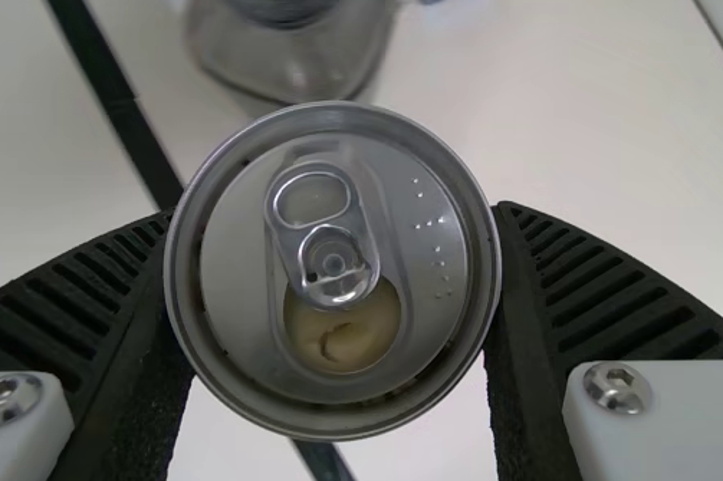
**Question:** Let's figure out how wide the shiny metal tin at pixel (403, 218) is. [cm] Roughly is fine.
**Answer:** 5 centimeters

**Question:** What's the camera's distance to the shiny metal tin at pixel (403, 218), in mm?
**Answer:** 94 millimeters

